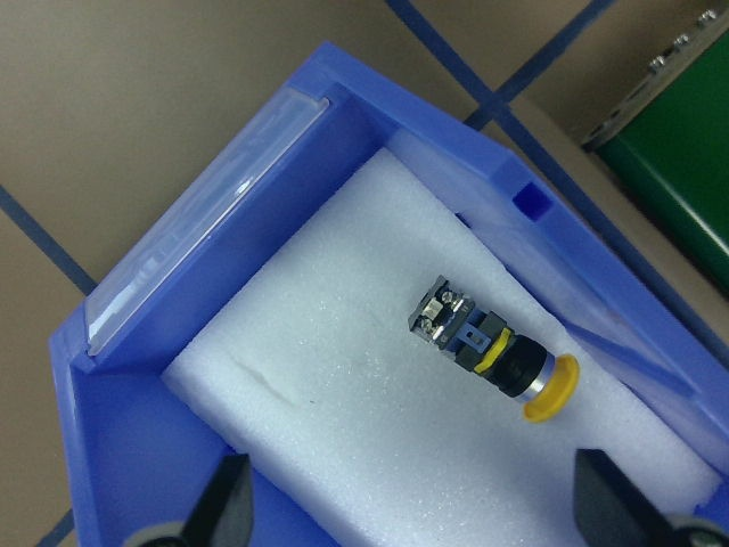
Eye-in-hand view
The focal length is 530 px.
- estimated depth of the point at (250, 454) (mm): 287
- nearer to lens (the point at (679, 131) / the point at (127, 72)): point at (679, 131)
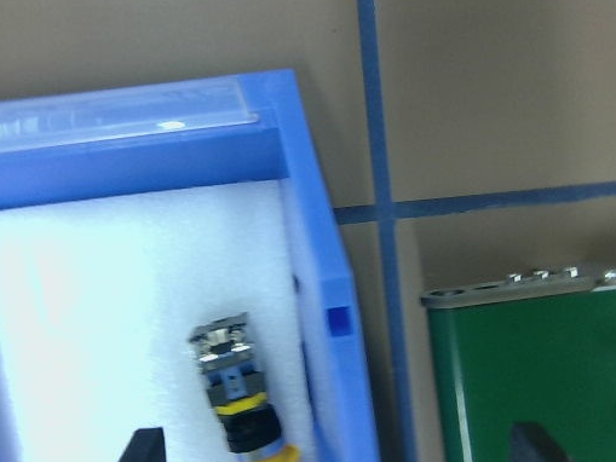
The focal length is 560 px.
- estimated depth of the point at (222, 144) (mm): 264
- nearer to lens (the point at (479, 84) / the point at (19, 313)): point at (19, 313)
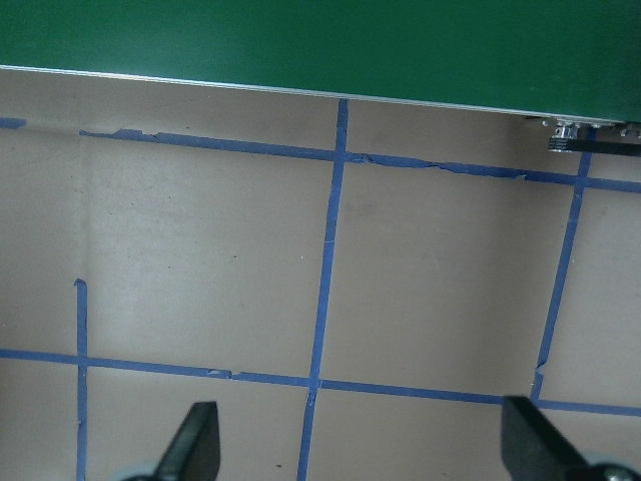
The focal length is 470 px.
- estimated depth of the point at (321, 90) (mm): 369
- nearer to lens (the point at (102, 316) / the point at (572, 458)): point at (572, 458)
